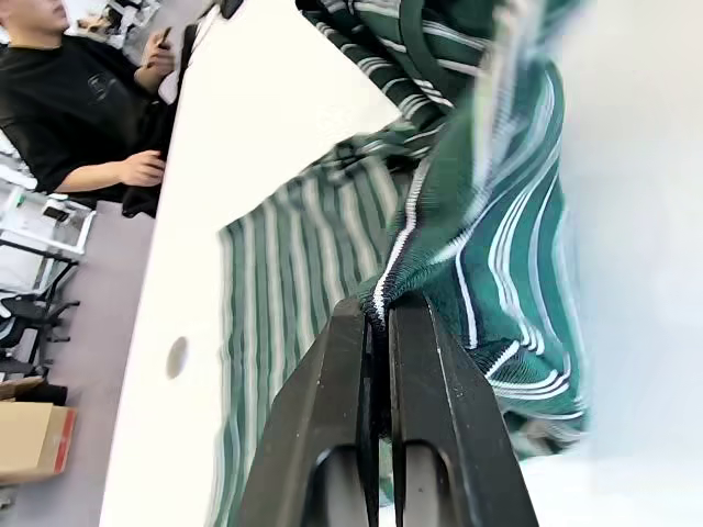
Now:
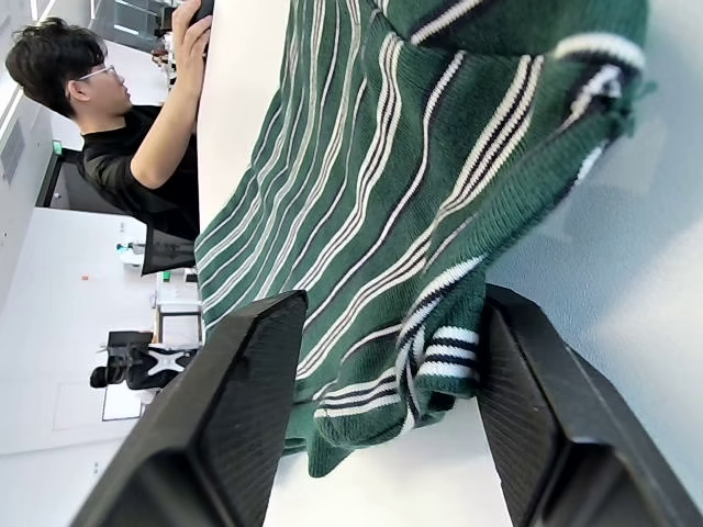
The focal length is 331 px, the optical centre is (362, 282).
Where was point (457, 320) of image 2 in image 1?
moved
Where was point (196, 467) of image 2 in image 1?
on the gripper
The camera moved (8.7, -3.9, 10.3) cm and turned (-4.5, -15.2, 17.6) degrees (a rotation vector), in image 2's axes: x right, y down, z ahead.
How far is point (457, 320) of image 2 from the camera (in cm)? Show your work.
Same point in image 1: it moved, so can't triangulate
Depth by eye ≈ 7.1 cm
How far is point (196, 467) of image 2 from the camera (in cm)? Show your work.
Same point in image 1: it moves with the camera, so can't triangulate
Depth by eye ≈ 5.3 cm
